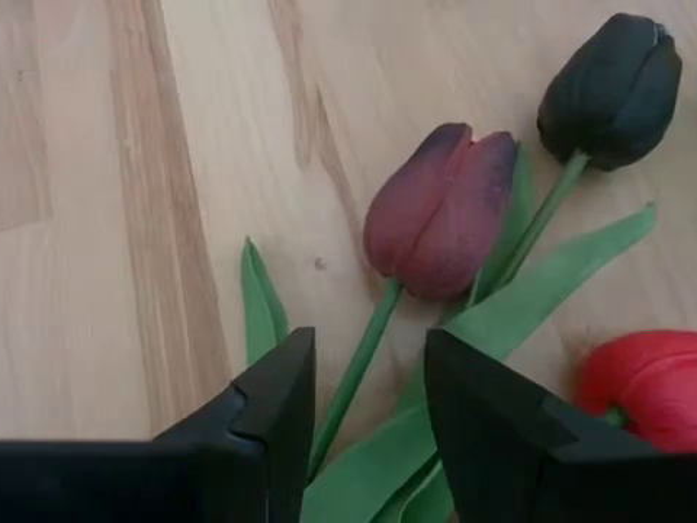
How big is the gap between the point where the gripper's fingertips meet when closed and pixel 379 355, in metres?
0.02

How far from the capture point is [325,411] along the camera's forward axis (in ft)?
0.41

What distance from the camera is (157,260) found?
0.14 metres

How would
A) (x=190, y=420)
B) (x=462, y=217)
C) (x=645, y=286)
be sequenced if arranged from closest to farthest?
(x=190, y=420) < (x=462, y=217) < (x=645, y=286)

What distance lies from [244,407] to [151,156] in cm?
11.1

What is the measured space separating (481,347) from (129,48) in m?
0.15

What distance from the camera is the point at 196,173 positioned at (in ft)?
0.48

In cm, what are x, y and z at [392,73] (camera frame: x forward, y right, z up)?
(15.9, 1.5, 6.4)

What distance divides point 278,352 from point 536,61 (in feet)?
0.45

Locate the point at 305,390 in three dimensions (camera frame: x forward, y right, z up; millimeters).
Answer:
(80, -7, -22)

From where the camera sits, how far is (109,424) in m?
0.12

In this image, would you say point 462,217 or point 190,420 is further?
point 462,217

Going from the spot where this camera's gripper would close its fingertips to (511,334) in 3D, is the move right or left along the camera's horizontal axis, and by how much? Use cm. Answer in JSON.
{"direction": "right", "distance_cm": 3.4}

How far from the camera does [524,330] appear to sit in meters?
0.12

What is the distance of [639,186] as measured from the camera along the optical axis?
148mm

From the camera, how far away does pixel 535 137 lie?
0.500 ft

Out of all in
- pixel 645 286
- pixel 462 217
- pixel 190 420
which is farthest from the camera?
pixel 645 286

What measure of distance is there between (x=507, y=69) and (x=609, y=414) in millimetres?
112

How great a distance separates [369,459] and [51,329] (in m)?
0.10

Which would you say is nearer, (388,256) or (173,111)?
(388,256)

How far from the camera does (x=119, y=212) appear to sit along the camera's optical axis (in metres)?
0.14

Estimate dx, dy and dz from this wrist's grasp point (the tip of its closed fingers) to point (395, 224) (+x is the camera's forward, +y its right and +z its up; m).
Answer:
(0.003, 0.005, 0.028)

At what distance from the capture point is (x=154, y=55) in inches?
6.30

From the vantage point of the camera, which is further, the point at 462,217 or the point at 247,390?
the point at 462,217

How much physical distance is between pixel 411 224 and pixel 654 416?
0.07m

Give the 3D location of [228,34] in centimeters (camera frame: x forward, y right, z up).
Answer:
(16.3, -4.2, 8.0)

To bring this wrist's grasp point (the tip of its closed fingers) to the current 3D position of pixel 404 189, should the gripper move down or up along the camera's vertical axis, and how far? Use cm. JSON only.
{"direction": "up", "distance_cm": 3.6}
